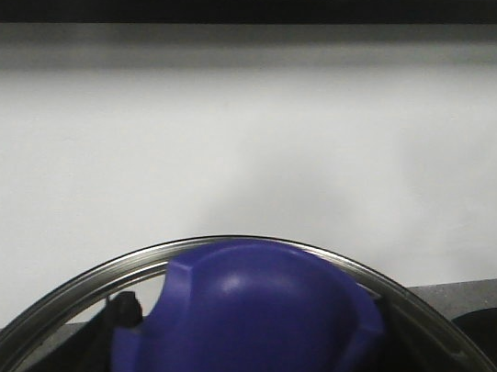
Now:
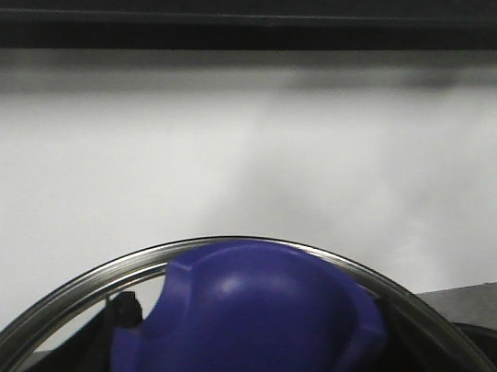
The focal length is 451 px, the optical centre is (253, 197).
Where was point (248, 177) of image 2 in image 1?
[304, 156]
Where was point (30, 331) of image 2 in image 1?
moved
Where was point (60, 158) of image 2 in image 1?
[122, 134]
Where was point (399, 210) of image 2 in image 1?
[459, 194]
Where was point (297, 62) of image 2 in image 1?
[361, 37]
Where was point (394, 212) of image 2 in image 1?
[454, 196]
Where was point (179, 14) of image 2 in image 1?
out of view
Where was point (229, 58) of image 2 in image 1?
[291, 32]
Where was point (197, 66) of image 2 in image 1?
[259, 41]
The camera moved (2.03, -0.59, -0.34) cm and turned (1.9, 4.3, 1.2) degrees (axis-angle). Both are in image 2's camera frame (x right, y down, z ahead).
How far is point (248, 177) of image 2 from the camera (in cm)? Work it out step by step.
Match in image 1: (304, 156)
Lens distortion: small
Without the rotation = (304, 156) rotated by (-1.9, -4.3, -1.2) degrees = (269, 171)
Parallax in x = 269 − 248 = 21 px
Pixels from centre = 269 − 253 = 16 px
Depth = (focal length × move right − pixels from centre × move ahead) / parallax = (451 × 2.03 − 16 × (-0.34)) / 21 = (915.53 − (-5.44)) / 21 = 920.97 / 21 = 43.9 cm
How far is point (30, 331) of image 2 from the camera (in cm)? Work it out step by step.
Match in image 1: it moved, so can't triangulate
Depth by eye ≈ 15.6 cm
